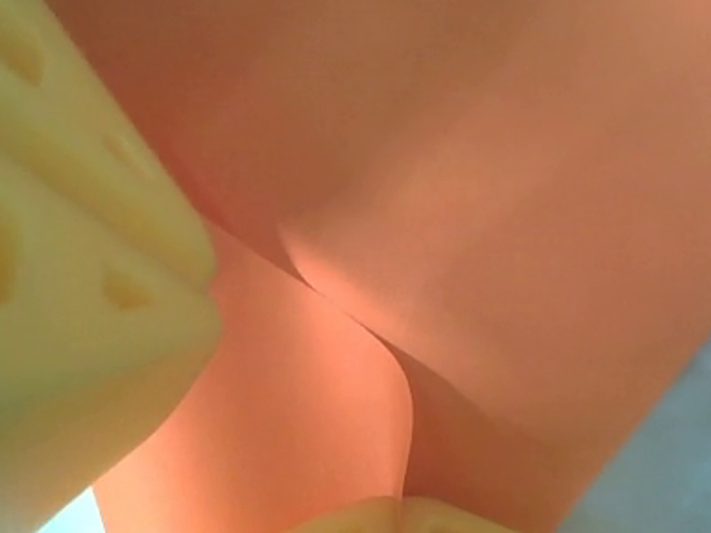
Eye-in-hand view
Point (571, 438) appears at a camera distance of 0.084 m.
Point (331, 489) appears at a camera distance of 0.094 m.
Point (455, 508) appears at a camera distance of 0.086 m.
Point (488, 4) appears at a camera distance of 0.076 m.
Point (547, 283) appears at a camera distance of 0.081 m.
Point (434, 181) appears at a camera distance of 0.082 m.
